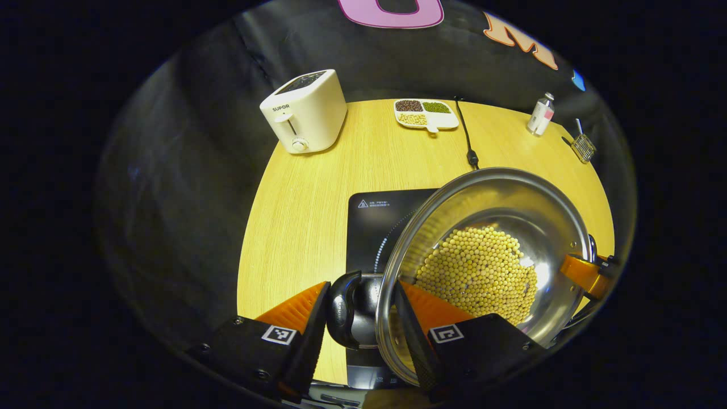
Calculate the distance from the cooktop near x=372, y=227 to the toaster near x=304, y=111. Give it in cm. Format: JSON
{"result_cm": 25.1}
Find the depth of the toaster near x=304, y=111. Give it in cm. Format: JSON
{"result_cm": 26.4}
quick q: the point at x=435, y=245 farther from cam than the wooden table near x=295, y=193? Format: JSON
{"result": false}
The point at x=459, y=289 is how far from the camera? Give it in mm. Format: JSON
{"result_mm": 154}
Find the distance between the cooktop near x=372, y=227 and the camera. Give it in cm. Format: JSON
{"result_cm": 22.3}
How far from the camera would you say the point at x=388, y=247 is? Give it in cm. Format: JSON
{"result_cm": 20.8}
